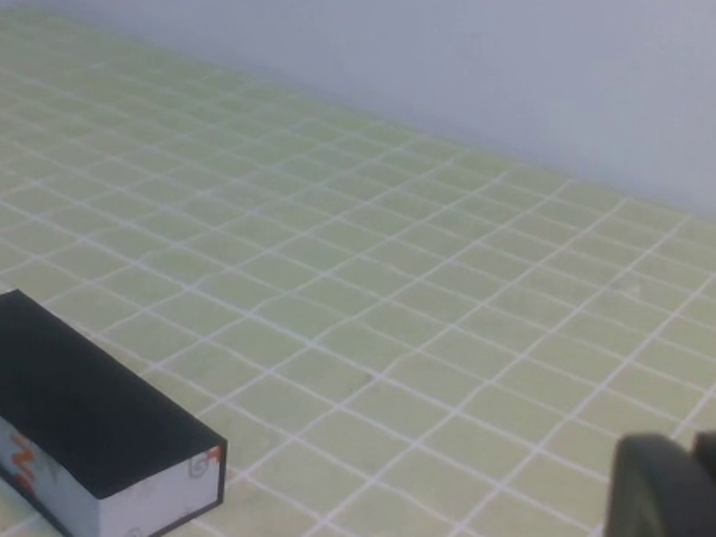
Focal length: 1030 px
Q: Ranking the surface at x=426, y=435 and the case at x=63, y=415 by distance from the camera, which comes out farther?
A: the surface at x=426, y=435
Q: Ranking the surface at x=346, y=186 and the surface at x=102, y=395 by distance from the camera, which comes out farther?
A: the surface at x=346, y=186
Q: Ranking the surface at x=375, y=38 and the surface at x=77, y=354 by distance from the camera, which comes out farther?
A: the surface at x=375, y=38
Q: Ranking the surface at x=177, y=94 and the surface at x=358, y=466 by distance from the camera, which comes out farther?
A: the surface at x=177, y=94
